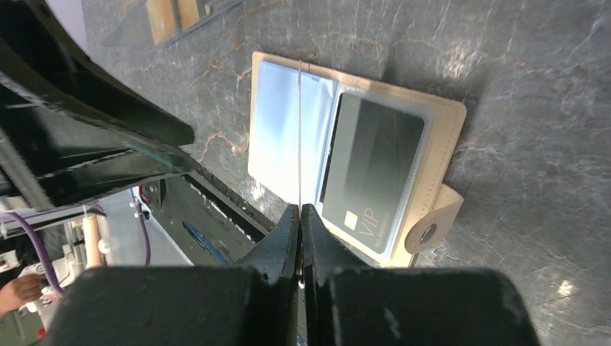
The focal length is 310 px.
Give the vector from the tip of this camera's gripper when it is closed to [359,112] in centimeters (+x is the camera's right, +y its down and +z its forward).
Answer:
(3.3, -5.2, 2.8)

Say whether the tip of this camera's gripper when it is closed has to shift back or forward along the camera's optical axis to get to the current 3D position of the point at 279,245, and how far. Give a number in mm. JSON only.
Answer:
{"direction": "back", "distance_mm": 57}

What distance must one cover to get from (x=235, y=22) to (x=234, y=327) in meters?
0.265

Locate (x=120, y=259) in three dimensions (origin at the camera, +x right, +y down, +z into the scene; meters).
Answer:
(-0.443, 0.205, 0.747)

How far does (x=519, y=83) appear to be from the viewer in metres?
0.129

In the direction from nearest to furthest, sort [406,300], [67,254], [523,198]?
[406,300]
[523,198]
[67,254]

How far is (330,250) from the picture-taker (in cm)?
8.8

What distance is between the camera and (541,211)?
0.133 m

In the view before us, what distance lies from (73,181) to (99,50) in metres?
0.448

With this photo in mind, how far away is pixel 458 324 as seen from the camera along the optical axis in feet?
0.097

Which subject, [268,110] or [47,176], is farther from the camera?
[268,110]

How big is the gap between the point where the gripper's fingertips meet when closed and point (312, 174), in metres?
0.068

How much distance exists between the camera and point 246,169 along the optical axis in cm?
28.6

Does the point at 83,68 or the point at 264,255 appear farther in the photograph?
the point at 83,68

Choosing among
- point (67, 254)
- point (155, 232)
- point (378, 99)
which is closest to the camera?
point (378, 99)

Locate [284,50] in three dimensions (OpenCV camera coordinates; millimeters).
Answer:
(-14, -88, 220)

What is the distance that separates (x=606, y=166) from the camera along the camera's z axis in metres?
0.116

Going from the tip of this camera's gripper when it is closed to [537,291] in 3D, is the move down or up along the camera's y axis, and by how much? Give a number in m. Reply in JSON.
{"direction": "down", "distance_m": 0.036}

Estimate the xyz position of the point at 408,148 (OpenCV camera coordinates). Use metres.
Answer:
(0.055, -0.014, 0.164)

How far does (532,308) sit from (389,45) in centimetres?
14.6

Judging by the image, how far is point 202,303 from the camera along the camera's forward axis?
0.031 m

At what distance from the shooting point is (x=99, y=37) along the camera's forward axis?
1.672 ft

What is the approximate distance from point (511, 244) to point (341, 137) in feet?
0.339

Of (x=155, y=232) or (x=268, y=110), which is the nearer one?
(x=268, y=110)

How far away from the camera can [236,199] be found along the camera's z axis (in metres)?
0.310

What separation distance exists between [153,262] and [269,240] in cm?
52.9

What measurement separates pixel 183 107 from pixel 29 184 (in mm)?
199
